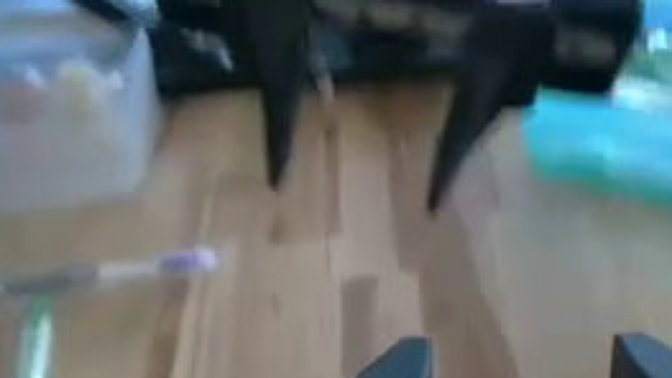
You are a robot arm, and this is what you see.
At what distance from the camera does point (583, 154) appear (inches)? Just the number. 19.3
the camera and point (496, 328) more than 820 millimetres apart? No
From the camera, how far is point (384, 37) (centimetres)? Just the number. 32.4
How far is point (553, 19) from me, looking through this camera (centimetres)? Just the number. 28.5
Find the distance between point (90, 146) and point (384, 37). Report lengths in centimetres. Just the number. 28.0
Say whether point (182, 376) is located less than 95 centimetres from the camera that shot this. Yes
